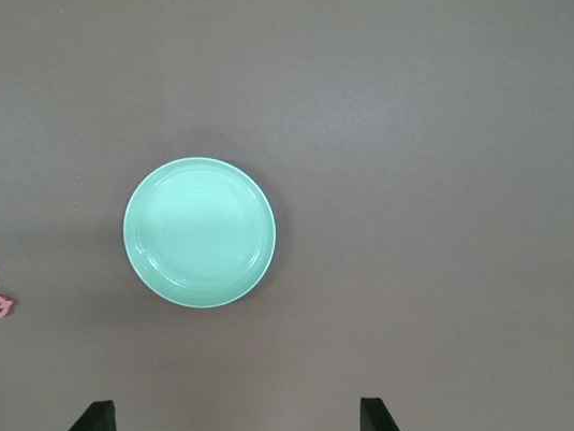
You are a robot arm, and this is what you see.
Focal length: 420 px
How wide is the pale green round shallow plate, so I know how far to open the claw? 19.8 centimetres
